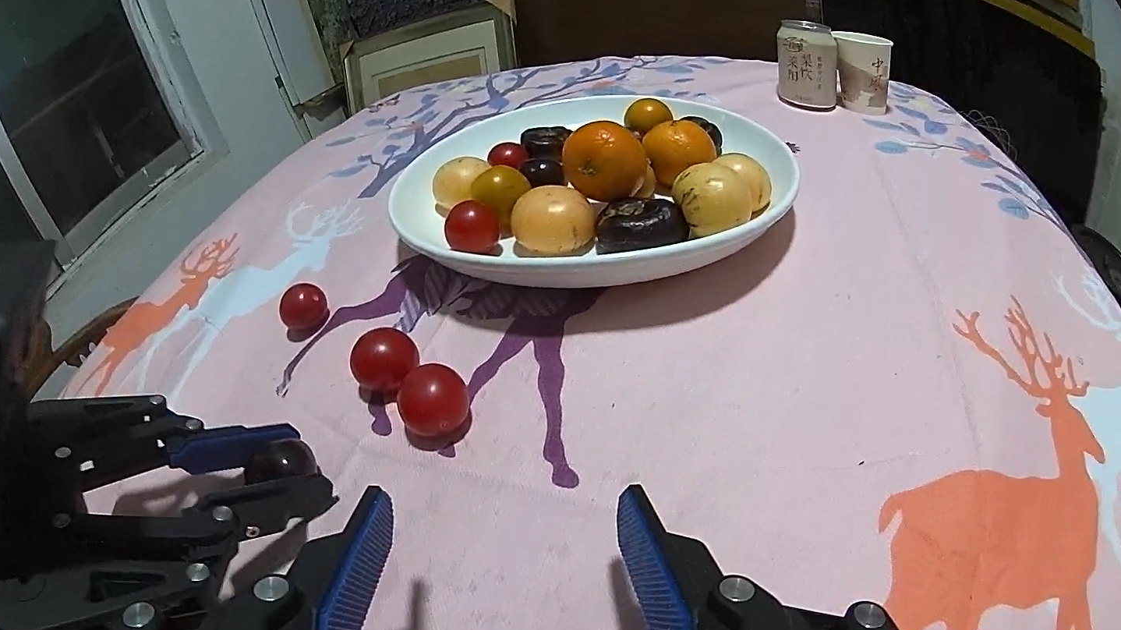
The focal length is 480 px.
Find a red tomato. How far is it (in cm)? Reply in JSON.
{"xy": [384, 354], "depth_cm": 20.6}
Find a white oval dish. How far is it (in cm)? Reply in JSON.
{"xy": [410, 207], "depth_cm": 28.7}
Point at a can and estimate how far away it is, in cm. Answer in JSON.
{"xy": [804, 44], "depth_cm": 31.2}
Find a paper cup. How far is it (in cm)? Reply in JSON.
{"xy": [861, 55], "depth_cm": 29.5}
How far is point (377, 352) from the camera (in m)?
0.206
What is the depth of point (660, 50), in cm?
104.6
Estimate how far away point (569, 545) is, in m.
0.151
